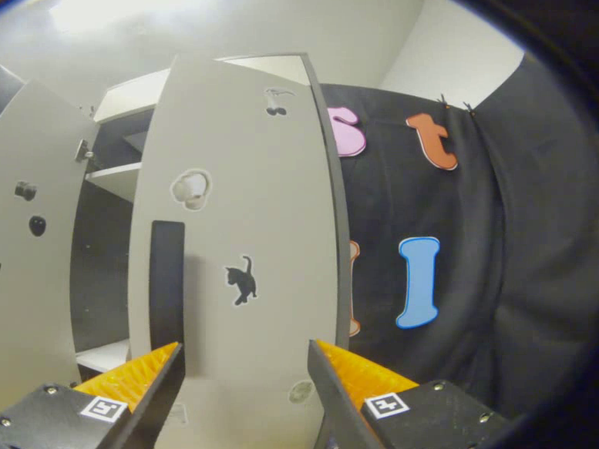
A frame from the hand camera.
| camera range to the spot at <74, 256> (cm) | 33.5 |
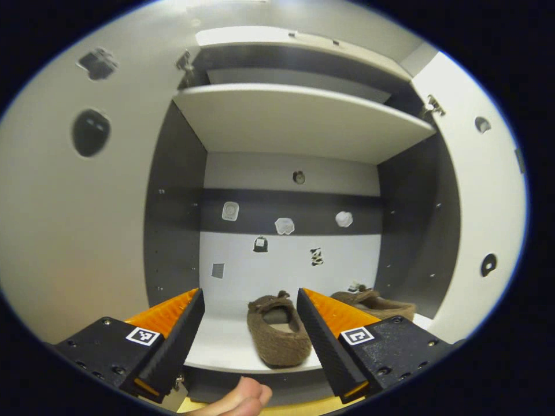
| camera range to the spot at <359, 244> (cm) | 44.5 |
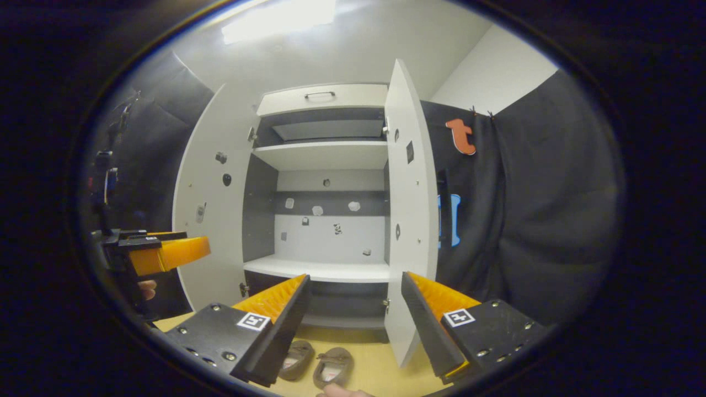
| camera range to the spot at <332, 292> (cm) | 70.7 |
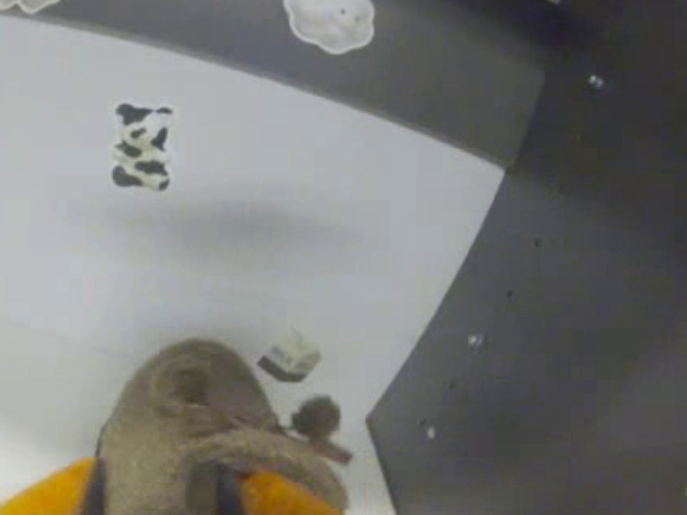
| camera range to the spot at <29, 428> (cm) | 19.9 |
